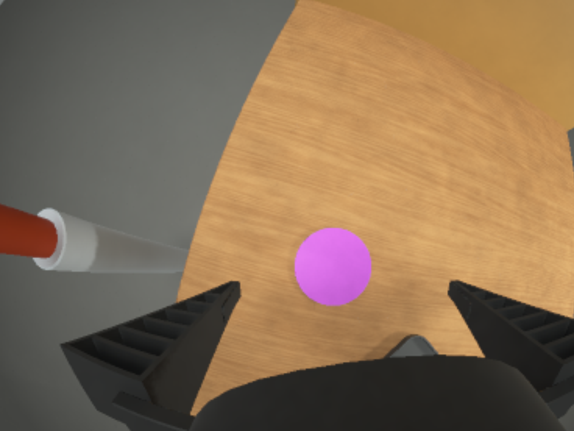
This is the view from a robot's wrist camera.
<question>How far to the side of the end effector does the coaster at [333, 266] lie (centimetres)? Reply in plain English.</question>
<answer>About 0.4 centimetres left.</answer>
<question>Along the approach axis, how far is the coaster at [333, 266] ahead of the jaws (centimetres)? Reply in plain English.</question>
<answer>20.3 centimetres from the fingertips.</answer>
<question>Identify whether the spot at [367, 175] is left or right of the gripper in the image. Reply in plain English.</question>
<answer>Pretty sure it's right.</answer>
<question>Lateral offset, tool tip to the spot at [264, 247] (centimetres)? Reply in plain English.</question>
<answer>Just about 9.0 centimetres left.</answer>
